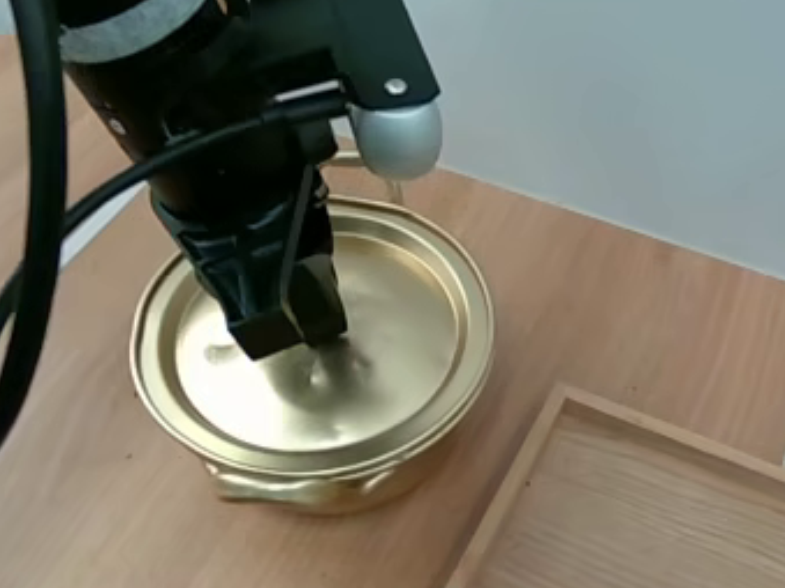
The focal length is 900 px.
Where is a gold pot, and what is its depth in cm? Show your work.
Location: (327, 431)
Edge pixels: (163, 425), (489, 298)
Apparent size = √((489 - 163)² + (425 - 298)²) = 350 px
Actual size ≈ 16.1 cm
Distance = focal length · actual size / apparent size = 900 · 16.1 / 350 = 41.4 cm
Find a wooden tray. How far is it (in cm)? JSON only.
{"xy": [651, 572], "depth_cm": 43.1}
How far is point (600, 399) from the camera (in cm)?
46.9
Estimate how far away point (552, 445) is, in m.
0.470
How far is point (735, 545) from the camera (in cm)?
44.0
